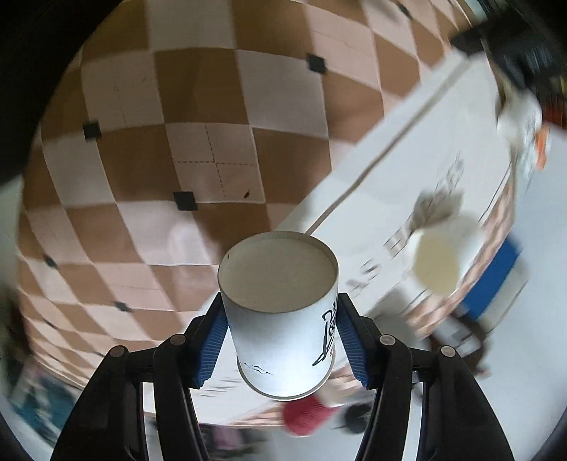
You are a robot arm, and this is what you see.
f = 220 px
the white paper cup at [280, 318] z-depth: 7.4 centimetres.
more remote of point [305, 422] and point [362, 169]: Point [305, 422].
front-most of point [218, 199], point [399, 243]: Point [218, 199].
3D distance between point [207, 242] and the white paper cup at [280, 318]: 7.2 centimetres.
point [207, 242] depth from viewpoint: 12.4 centimetres.
